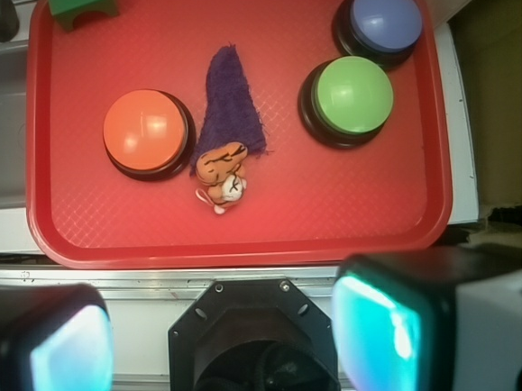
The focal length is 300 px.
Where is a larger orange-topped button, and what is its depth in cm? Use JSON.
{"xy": [143, 128], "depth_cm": 25.8}
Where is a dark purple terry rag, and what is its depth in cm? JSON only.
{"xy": [231, 101], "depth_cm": 28.0}
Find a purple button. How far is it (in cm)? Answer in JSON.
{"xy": [387, 16], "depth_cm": 26.4}
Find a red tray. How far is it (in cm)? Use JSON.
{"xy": [313, 200], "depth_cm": 29.1}
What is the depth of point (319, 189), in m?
0.29
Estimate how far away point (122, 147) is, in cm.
25.8
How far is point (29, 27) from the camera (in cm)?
30.0
